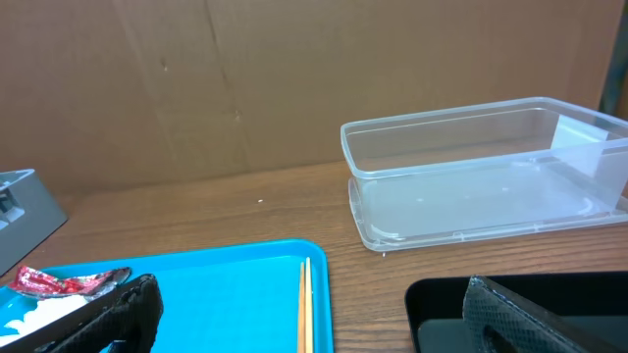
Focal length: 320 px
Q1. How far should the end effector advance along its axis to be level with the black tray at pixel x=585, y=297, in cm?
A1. 12.2 cm

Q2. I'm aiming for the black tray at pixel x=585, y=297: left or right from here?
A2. right

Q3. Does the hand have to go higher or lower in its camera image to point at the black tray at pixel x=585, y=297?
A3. down

